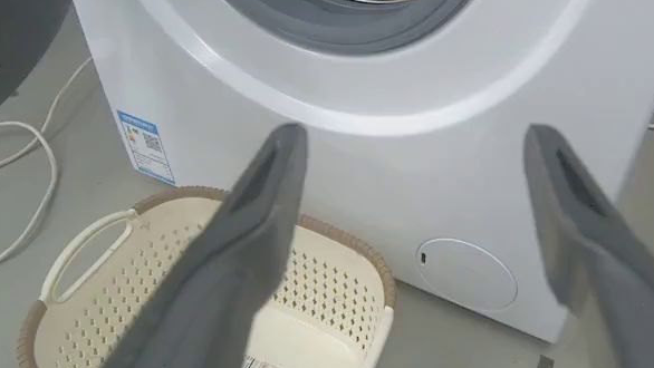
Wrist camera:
Along the camera's viewing axis, the surface at (518, 365) is 619 mm out.
Along the camera's viewing axis, the surface at (598, 52) is 352 mm out.
Along the camera's viewing axis, the surface at (200, 44) is 587 mm out.
Along the camera's viewing axis, the surface at (178, 229) is 645 mm out.
Along the camera's viewing axis, the surface at (423, 262) is 613 mm out.
Along the camera's viewing axis, the surface at (114, 133) is 938 mm out.
Measured in 3D, the distance from the surface at (518, 365) to the surface at (598, 52) is 398 mm.
